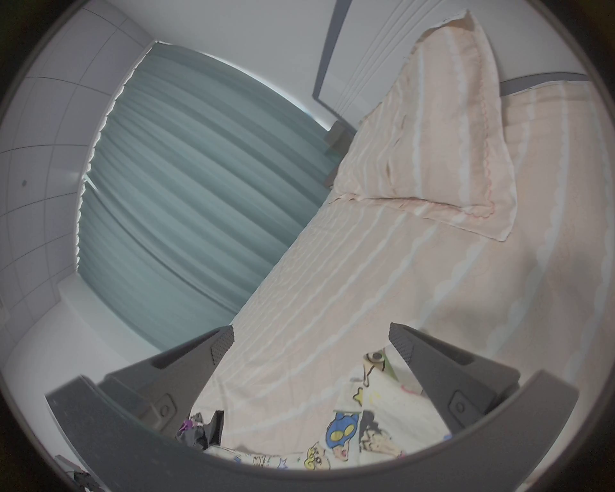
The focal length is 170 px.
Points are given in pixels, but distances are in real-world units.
The segment joining the spot at pixel 231,120 and the spot at pixel 408,352 has a length of 151 cm.
As the crow flies, the spot at pixel 417,193 to the spot at pixel 193,130 is 154 cm.
Of the two, the spot at pixel 363,267 and the spot at pixel 417,193, the one nearest the camera is the spot at pixel 417,193.
Relative to the camera, the spot at pixel 408,352 sits at a depth of 7 cm.
The depth of the spot at pixel 193,130 is 97 cm.
Going straight from the spot at pixel 189,268 to the spot at pixel 298,373 covers 149 cm.
Along the camera's viewing axis, the spot at pixel 231,120 is 100 cm out.
